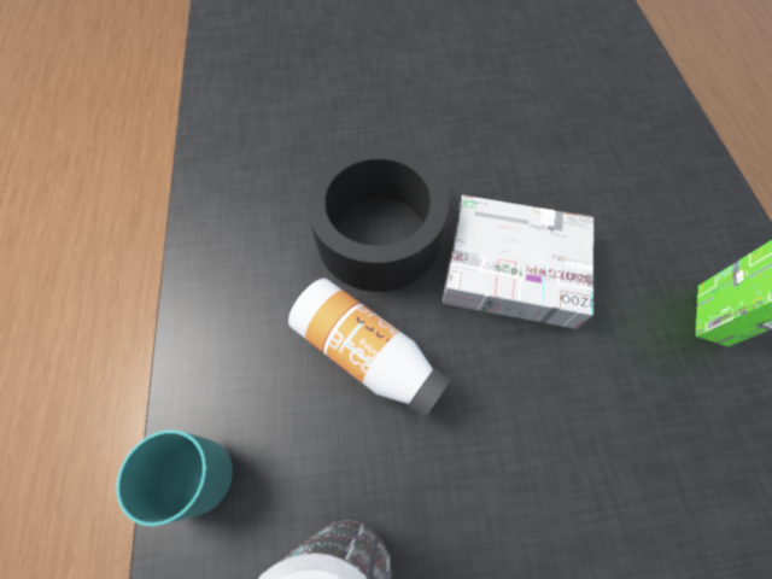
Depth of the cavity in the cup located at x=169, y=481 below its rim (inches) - 1.7 in
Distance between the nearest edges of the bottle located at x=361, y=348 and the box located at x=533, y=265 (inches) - 1.8 in
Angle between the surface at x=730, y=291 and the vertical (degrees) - 0 degrees
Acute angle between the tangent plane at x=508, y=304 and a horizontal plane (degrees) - 88 degrees
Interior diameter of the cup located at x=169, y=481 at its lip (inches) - 1.7 in
